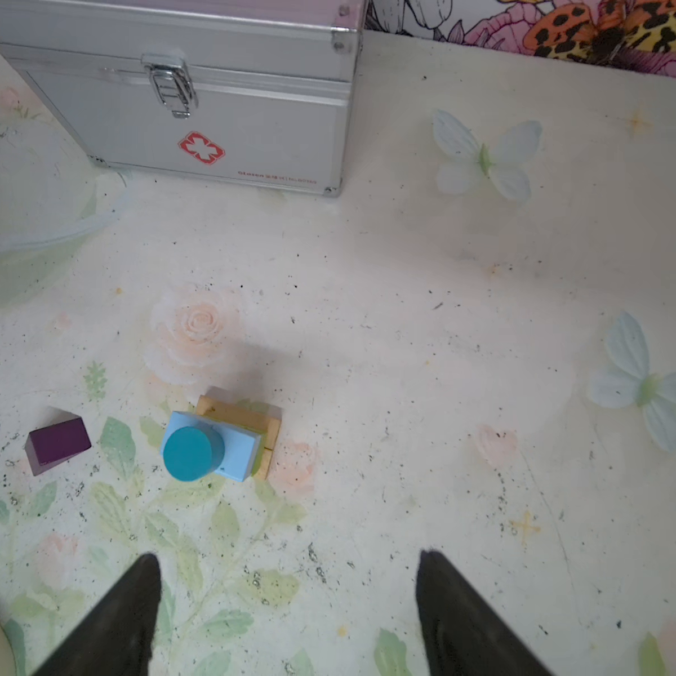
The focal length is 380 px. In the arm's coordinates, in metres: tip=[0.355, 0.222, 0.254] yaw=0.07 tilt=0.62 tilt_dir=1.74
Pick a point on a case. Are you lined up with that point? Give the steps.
Case: pixel (204, 88)
Where the gripper would land, going straight down: (305, 463)
Offset right in the image ≈ -0.066 m
Offset up in the image ≈ 0.251 m
Image right, in the arm's axes = (cos(yaw), sin(yaw)) = (cos(0.07), sin(0.07)) = (0.998, 0.070)
Image up, in the arm's axes = (-sin(yaw), cos(yaw)) = (-0.070, 0.998)
Move = offset right * image right + offset up * image up = -0.066 * (0.998, 0.070) + 0.251 * (-0.070, 0.998) = (-0.083, 0.246) m
New position = tip + move = (0.355, 0.222) + (-0.083, 0.246) = (0.272, 0.468) m
Length of the move = sqrt((-0.083)^2 + 0.246^2) = 0.260 m
Lined up (within 0.02 m)? 0.260 >= 0.02, so no
